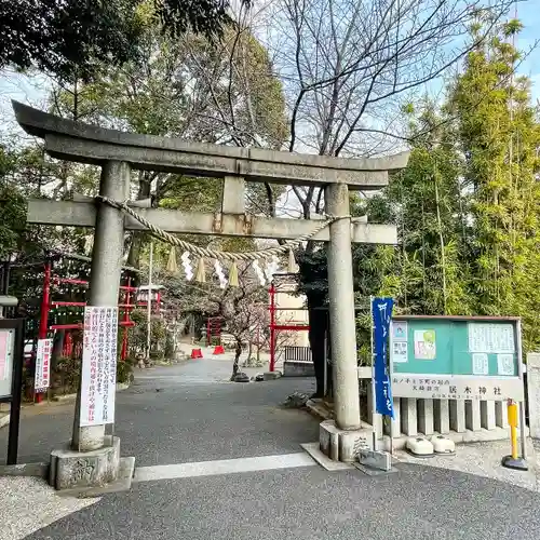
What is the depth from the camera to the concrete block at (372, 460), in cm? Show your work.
Edge pixels: (357, 457), (391, 462)
Physical size across the line of sight ≈ 39.2 cm
Apparent size = √((391 − 357)² + (462 − 457)²) = 34 px
Focal length ≈ 370 px
Distance = focal length × physical size ÷ apparent size = 370 × 39.2 ÷ 34 = 426.6 cm
